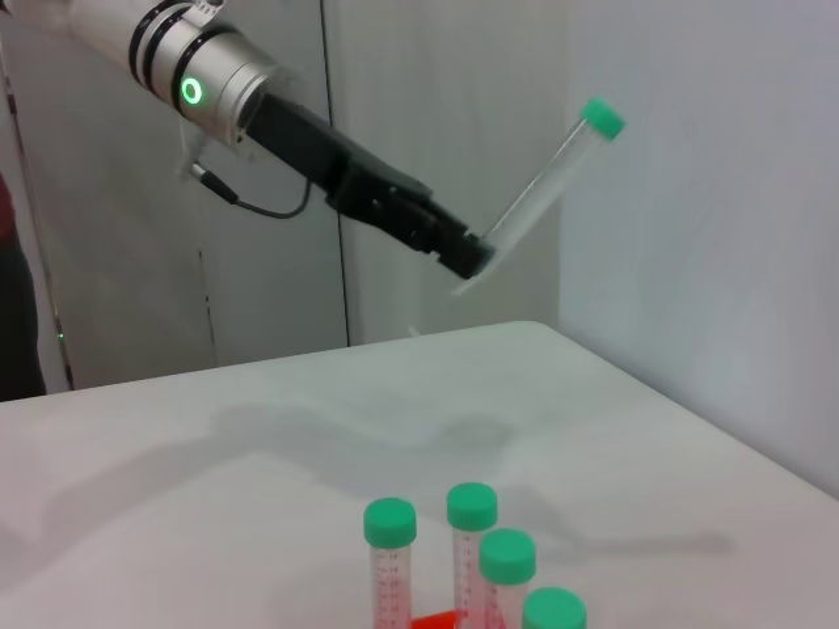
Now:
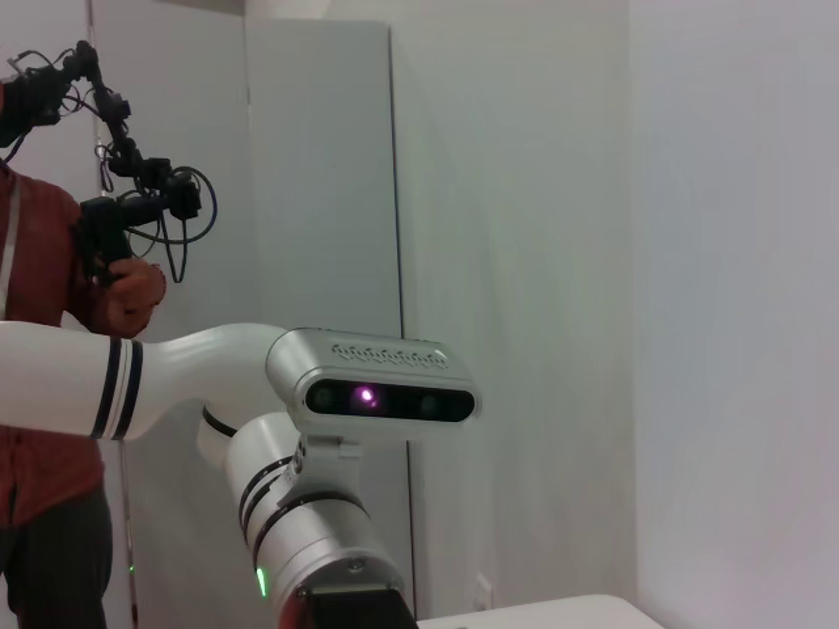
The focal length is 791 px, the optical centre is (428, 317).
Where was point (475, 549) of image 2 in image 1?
[405, 303]
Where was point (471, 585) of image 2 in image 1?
[402, 336]
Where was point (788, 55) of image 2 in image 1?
out of view
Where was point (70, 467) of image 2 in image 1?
out of view
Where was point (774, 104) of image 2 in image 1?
out of view
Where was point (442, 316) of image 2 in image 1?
[369, 63]
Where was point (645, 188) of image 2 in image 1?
out of view
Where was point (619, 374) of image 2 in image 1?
[552, 113]
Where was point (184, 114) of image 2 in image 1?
out of view
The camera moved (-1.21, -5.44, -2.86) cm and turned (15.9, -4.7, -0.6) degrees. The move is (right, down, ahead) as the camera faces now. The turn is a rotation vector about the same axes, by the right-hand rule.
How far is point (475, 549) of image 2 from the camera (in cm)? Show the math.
In image 1: (405, 303)
Lens distortion: small
Corrected for the turn = (405, 303) rotated by (-15.9, 4.7, 0.6) degrees = (470, 528)
Parallax in y = 528 − 549 = -21 px
Pixels from centre = 528 − 317 = 211 px
Depth = (focal length × move down − pixels from centre × move ahead) / parallax = (791 × (-5.44) − 211 × (-2.86)) / (-21) = (-4303.04 − (-603.46)) / (-21) = -3699.58 / (-21) = 176.2 cm
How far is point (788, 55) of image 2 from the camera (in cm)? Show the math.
In image 1: out of view, so can't triangulate
Estimated depth ≈ 59.8 cm
